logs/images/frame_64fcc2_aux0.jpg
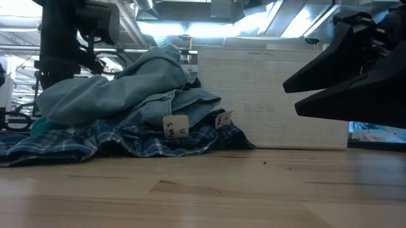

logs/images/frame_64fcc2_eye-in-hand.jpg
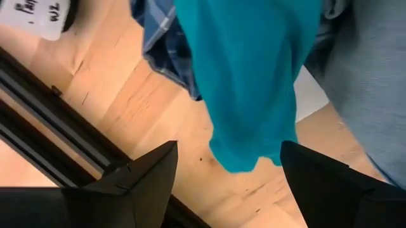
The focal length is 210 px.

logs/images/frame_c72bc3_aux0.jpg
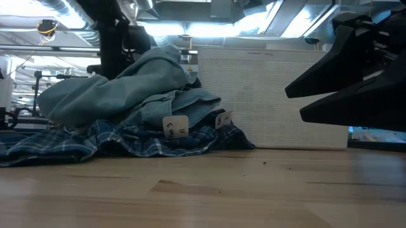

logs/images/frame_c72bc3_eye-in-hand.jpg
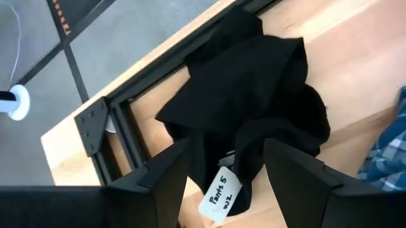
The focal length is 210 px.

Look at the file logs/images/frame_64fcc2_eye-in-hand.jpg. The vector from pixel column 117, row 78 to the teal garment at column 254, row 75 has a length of 13.0 cm.
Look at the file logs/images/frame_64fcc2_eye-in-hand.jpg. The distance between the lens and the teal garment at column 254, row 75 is 10.8 cm.
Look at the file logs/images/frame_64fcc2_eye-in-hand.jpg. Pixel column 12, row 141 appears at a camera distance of 21.6 cm.
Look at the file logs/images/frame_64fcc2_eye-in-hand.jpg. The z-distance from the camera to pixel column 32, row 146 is 21.6 cm.
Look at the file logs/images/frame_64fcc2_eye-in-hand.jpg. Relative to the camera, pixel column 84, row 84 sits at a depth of 19.4 cm.
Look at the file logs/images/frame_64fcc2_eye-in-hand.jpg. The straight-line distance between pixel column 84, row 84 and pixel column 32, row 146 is 9.5 cm.
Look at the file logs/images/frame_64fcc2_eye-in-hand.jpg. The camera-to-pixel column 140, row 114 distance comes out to 19.2 cm.
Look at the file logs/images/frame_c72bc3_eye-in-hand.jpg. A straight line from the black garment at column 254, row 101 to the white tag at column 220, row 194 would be 10.4 cm long.
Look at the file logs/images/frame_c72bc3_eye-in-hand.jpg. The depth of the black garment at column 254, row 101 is 17.1 cm.
